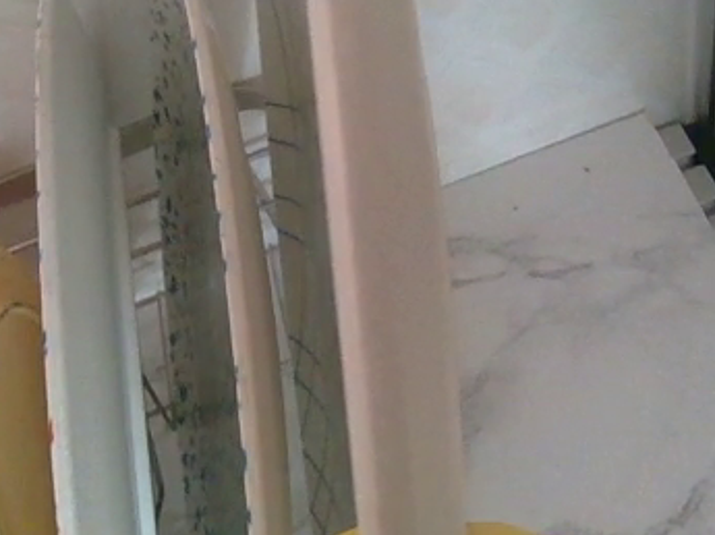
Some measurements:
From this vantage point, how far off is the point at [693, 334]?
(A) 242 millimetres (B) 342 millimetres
B
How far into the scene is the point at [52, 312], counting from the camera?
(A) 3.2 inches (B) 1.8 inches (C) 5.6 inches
C
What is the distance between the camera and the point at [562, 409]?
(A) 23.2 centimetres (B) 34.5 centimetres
B
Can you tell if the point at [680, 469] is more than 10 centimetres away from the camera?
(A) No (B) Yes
B
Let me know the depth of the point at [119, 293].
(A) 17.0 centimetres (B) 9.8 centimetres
A
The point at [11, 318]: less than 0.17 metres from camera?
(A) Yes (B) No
B
